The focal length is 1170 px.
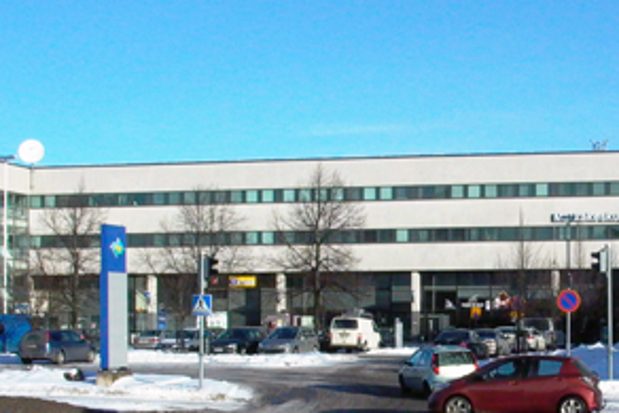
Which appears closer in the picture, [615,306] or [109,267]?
[109,267]

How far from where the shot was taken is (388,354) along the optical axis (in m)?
64.0

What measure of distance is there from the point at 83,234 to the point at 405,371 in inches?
1846

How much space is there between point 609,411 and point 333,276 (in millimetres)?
49736

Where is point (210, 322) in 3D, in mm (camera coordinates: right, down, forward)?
(-3594, 4294, 43662)

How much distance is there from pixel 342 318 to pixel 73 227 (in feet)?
66.6

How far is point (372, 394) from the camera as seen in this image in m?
36.1

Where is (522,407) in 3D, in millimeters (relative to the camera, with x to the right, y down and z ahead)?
(4713, 4471, 25646)

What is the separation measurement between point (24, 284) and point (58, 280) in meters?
3.30

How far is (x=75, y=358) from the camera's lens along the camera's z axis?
2133 inches

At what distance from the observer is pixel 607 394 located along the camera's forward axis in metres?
32.5

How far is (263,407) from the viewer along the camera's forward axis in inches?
1276

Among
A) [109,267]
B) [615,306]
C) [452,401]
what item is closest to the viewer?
[452,401]

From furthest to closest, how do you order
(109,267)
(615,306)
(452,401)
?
(615,306), (109,267), (452,401)

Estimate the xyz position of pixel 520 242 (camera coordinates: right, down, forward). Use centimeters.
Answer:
(1415, 242, 7794)

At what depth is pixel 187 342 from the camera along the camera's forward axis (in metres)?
70.6

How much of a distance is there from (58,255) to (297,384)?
145 feet

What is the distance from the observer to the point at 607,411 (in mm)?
28352

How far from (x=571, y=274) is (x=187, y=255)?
25.1 meters

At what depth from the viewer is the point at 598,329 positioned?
69334 millimetres

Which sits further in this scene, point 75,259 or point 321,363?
point 75,259

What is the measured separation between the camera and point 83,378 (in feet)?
132
